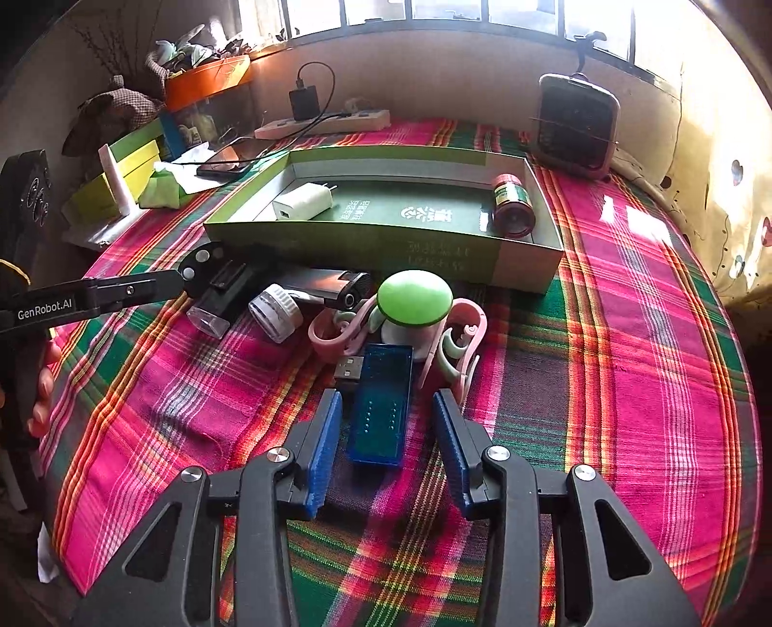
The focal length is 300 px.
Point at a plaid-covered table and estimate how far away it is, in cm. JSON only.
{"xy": [602, 362], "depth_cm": 13.3}
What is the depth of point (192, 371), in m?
0.15
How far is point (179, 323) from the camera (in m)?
0.17
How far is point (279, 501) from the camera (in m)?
0.06
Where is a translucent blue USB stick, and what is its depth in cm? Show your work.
Pixel: (380, 411)
Edge pixels: (354, 400), (408, 407)
Apparent span = sqrt((408 - 354)^2 + (407 - 400)^2) = 54 px
True span: about 2.2 cm
Depth = focal length * true span / apparent span = 300 * 2.2 / 54 = 12.2 cm
